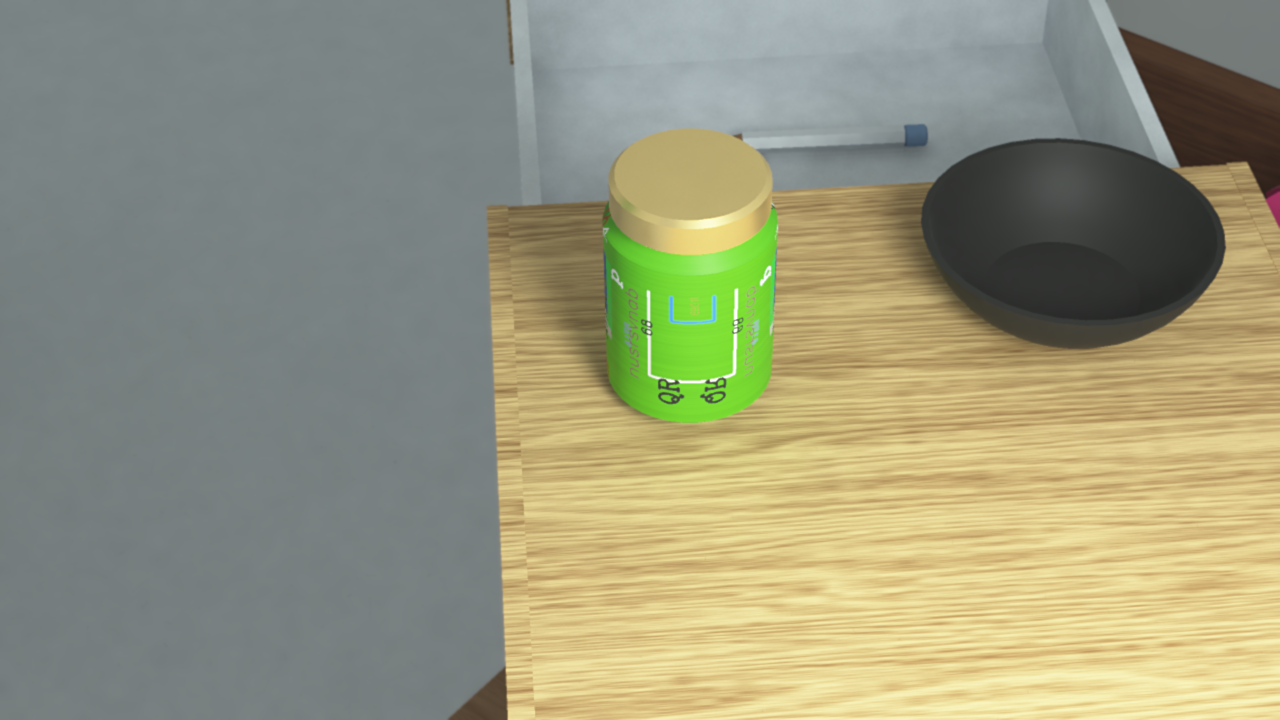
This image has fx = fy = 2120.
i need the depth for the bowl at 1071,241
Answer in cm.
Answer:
83.6
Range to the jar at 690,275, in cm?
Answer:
71.4
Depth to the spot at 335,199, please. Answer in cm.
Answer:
299.9
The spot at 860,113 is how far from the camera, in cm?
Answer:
107.0
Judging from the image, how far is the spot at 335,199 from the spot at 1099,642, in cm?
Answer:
240.2
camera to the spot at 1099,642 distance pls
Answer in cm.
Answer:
68.9
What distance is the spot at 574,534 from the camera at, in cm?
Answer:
72.8
